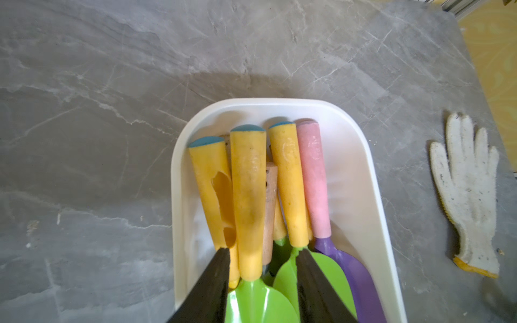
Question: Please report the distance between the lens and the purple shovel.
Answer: 16.1 centimetres.

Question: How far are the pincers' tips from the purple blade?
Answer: 12.8 centimetres.

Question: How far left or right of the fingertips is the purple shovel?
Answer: Right by 9.2 centimetres.

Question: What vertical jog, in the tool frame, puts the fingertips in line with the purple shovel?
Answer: Down by 7.3 centimetres.

